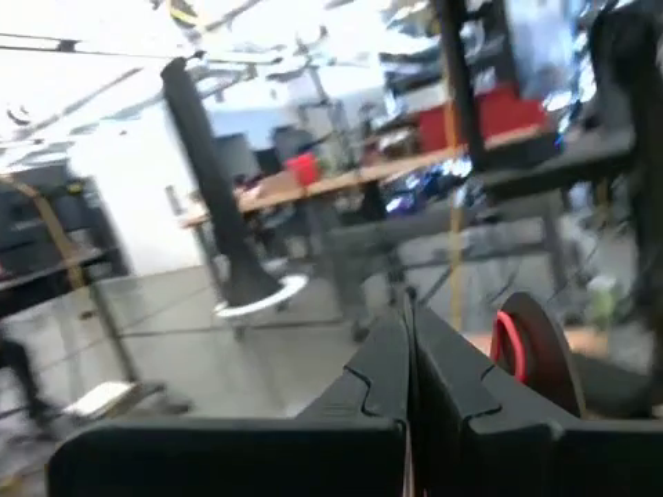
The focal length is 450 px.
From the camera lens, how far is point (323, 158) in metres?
2.748

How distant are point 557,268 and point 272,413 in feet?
4.937

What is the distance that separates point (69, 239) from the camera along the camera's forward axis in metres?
2.354

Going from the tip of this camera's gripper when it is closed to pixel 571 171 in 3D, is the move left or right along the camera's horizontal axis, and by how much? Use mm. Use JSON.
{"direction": "right", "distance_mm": 418}

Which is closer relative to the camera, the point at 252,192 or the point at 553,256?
the point at 553,256

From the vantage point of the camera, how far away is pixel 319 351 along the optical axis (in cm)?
273.7

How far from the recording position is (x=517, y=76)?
0.728 m

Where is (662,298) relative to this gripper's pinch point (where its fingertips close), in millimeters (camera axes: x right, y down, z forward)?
(322, 32, 322)

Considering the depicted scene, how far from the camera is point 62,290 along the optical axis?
2.386 meters

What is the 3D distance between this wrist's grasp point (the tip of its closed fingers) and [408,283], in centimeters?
290.7

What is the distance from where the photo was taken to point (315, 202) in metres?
2.572

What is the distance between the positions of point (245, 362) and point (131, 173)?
3.264 metres

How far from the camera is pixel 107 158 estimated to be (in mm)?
5192

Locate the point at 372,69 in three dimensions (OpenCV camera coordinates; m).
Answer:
(0.468, -2.016, 5.034)

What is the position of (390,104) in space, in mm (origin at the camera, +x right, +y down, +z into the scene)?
(676, -1641, 5064)

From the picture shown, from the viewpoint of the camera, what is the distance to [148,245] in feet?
17.647

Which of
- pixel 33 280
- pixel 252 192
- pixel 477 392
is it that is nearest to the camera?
pixel 477 392

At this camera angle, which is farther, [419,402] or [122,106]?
[122,106]

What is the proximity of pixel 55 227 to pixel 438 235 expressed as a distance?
6.468 feet

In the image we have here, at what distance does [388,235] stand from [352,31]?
345.1 cm

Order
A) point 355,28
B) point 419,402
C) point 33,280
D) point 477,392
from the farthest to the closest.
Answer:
point 355,28, point 33,280, point 419,402, point 477,392

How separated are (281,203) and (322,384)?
1.074 m

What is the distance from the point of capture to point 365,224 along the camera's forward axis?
2.500 metres

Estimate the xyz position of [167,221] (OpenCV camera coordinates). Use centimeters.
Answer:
(-187.6, -31.0, 533.6)

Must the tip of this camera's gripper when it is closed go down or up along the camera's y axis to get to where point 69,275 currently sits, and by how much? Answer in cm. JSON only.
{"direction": "down", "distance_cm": 11.8}

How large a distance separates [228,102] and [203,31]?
2.545 feet

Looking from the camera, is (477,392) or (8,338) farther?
(8,338)
